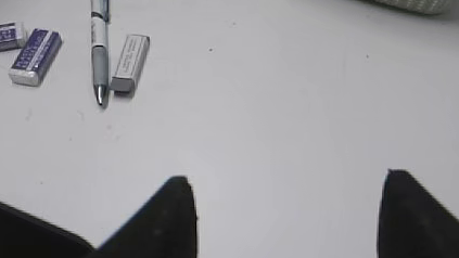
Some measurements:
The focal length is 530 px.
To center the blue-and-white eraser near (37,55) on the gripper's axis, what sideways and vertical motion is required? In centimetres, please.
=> 18.4 cm to the left, then 6.0 cm down
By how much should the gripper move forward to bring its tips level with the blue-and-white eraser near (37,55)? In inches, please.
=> about 11.2 in
